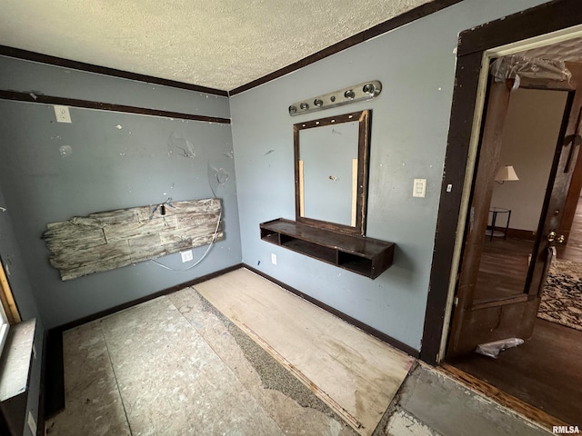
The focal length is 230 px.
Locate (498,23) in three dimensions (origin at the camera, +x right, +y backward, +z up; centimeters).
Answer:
(98, -108, 92)

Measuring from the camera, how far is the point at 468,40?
3.80 ft

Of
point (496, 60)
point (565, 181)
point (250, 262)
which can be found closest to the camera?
point (496, 60)

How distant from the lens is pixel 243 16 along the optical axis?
1.31m

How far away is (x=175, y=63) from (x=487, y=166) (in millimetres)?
2387

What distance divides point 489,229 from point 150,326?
5.05 meters

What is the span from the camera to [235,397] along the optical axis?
4.57ft

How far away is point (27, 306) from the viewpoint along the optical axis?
1.60 metres

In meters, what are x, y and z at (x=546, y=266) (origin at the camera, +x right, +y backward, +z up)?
(1.82, -1.63, -0.35)

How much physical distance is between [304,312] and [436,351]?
107 centimetres

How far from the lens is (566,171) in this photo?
1485 mm

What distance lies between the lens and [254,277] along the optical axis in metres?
2.88

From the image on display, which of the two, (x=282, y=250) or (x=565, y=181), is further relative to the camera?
(x=282, y=250)

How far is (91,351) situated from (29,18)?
2201 mm

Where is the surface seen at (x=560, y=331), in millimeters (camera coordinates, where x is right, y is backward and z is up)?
(2277, -1928, -956)

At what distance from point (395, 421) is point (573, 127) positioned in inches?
81.3

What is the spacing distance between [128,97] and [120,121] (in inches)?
9.0

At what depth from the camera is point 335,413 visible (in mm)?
1284

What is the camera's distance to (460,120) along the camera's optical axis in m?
1.24

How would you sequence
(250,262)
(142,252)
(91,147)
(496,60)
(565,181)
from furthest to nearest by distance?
(250,262)
(142,252)
(91,147)
(565,181)
(496,60)

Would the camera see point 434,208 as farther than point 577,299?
No

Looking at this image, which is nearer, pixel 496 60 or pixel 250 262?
pixel 496 60

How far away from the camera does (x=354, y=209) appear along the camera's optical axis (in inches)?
70.9
